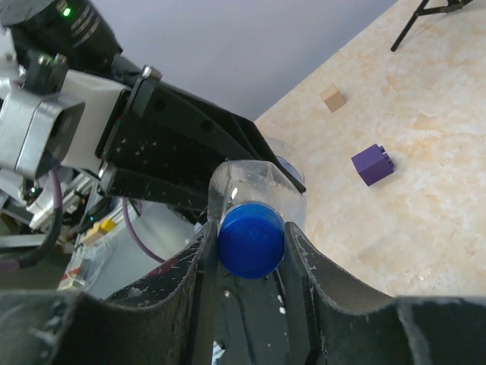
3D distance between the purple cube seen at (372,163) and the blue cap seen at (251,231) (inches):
13
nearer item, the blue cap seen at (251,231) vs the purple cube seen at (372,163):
blue cap
